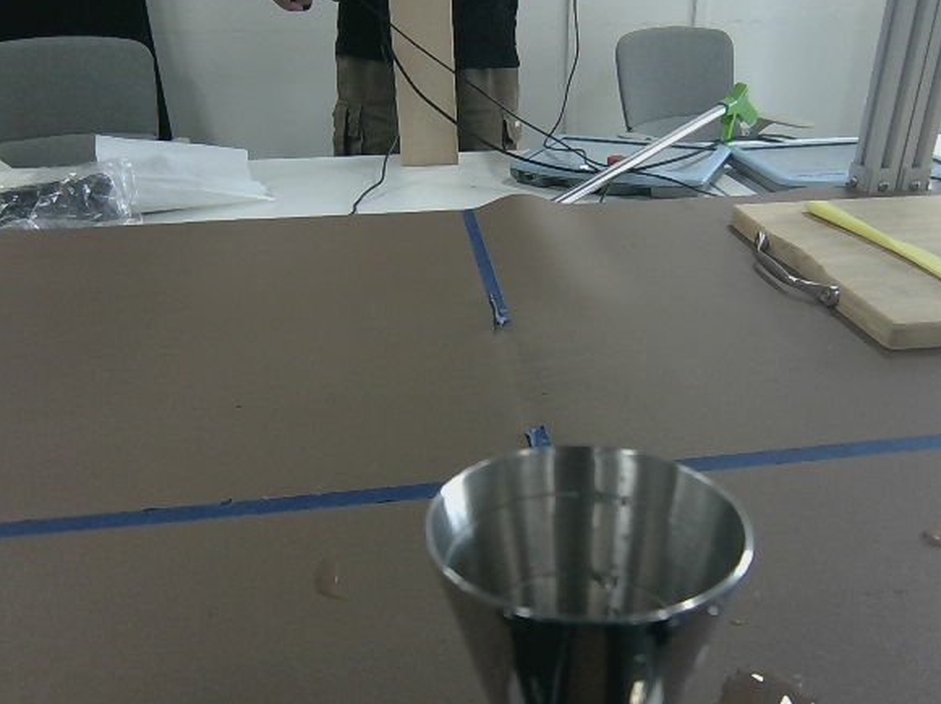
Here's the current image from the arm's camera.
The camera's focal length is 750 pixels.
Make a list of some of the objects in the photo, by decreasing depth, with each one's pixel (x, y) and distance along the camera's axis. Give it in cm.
gray chair: [668, 76]; 219.5 cm
green plastic clamp: [739, 109]; 126.3 cm
white paper bag: [167, 175]; 101.0 cm

